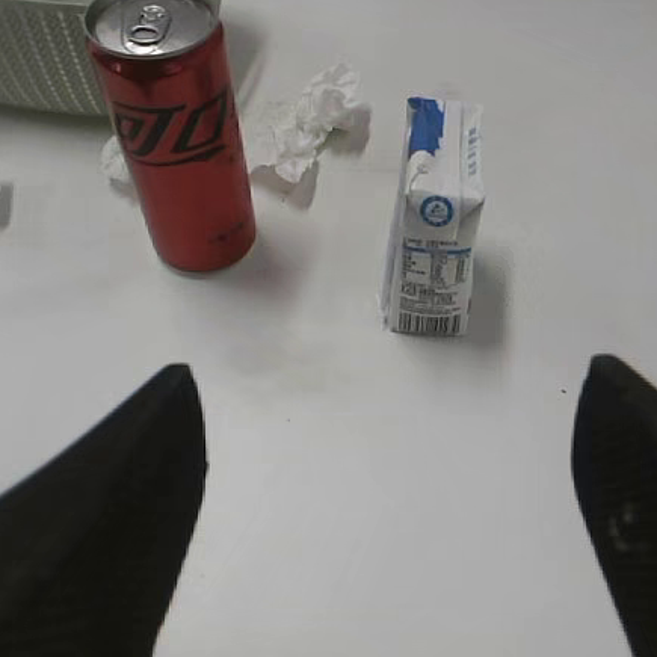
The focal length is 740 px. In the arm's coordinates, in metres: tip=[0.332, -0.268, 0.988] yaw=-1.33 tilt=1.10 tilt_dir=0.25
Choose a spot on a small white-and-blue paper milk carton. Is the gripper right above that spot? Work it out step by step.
Small white-and-blue paper milk carton: pixel (434, 218)
Going straight down, the gripper lands: below the image
Offset right in the image ≈ 0.019 m
Offset up in the image ≈ 0.153 m
Image right, in the arm's axes = (cos(yaw), sin(yaw)) = (cos(-1.33), sin(-1.33)) = (0.238, -0.971)
Image up, in the arm's axes = (-sin(yaw), cos(yaw)) = (0.971, 0.238)
Move = offset right × image right + offset up × image up = 0.019 × (0.238, -0.971) + 0.153 × (0.971, 0.238) = (0.153, 0.018) m
Target = tip + move = (0.332, -0.268) + (0.153, 0.018) = (0.485, -0.250) m
Length of the move = √(0.153² + 0.018²) = 0.154 m
Lined up (within 0.02 m)? 0.154 ≥ 0.02, so no
